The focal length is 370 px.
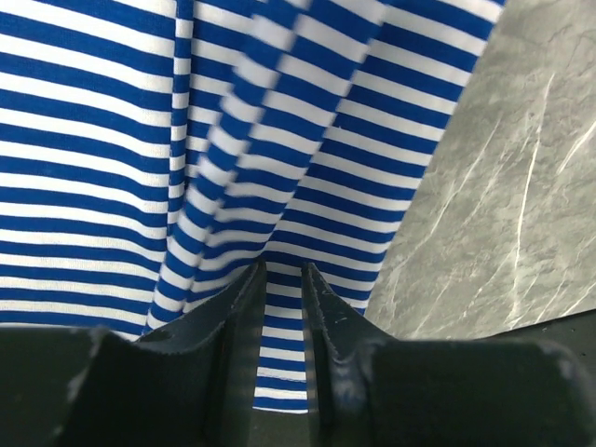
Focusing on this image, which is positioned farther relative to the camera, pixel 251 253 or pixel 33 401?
pixel 251 253

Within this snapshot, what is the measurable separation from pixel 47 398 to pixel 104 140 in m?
0.104

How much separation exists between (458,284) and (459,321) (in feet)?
0.096

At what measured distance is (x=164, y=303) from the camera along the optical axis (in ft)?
0.463

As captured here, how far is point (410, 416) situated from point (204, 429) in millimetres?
56

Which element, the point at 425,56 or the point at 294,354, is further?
the point at 294,354

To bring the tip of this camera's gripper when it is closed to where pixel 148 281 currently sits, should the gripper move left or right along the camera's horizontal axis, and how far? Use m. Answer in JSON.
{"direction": "left", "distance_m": 0.053}

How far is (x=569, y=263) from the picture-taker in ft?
0.678

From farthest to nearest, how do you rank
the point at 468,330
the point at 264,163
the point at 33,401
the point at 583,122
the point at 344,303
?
1. the point at 468,330
2. the point at 583,122
3. the point at 264,163
4. the point at 344,303
5. the point at 33,401

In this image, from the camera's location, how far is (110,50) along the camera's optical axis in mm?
105

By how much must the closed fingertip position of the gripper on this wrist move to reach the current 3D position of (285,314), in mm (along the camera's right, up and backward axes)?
(1, -21, -8)

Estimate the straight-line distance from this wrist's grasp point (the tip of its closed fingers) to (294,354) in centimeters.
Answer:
4.4

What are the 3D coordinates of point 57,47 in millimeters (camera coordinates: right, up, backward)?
(-68, 51, -102)

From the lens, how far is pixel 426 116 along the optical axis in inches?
5.03

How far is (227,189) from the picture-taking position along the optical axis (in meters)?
0.125

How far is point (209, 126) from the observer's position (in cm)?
12.0

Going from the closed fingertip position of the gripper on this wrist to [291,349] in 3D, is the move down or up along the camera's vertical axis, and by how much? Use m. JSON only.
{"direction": "down", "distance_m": 0.038}

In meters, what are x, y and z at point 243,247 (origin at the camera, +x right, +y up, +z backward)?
(-0.020, -0.008, -0.140)

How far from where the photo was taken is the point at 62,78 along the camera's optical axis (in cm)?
10.7

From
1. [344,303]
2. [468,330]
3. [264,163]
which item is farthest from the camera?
[468,330]

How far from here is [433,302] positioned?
0.192m

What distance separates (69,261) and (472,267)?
0.183m

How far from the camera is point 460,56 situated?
120mm

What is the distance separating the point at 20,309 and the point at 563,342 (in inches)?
12.13

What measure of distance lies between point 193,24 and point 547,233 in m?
0.193

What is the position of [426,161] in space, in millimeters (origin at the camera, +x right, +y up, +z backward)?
(49, 24, -136)

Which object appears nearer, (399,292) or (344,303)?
(344,303)
